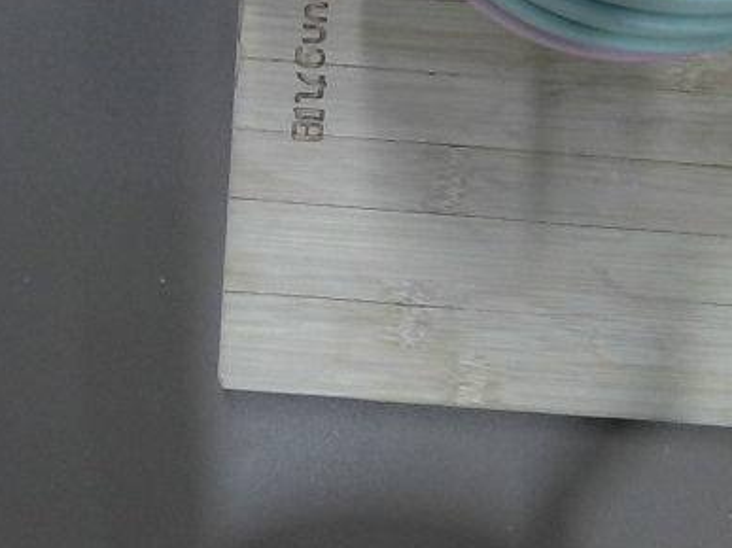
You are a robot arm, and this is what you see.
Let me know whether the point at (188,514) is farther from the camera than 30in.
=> No.
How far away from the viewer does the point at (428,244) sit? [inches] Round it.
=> 11in.
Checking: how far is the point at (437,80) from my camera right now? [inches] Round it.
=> 11in.
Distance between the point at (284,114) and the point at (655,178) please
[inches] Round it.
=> 5in.
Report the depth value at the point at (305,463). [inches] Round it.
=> 12in.
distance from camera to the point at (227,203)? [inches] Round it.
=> 11in.
